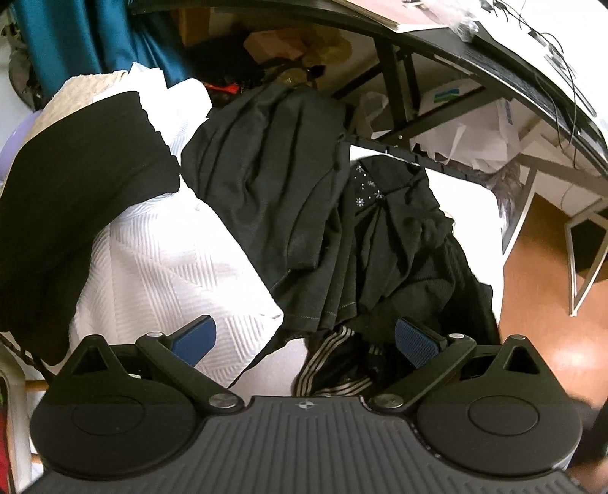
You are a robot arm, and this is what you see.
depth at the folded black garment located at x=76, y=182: 25.6 centimeters
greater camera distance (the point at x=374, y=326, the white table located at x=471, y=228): the white table located at x=471, y=228
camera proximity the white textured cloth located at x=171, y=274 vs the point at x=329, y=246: the white textured cloth located at x=171, y=274
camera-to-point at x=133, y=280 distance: 28.2 centimeters
